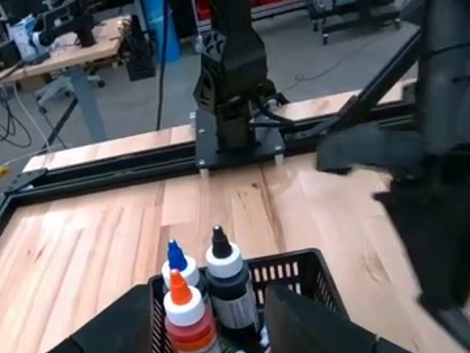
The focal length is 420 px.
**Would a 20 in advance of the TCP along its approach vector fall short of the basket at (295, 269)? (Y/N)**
N

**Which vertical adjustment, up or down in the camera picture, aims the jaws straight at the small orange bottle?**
down

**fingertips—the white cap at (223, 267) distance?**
8.2 in

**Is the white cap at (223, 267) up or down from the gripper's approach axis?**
down

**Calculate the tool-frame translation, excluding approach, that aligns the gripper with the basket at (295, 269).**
3.8 in to the right, 3.9 in down

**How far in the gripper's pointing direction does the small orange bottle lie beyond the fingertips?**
6.2 in

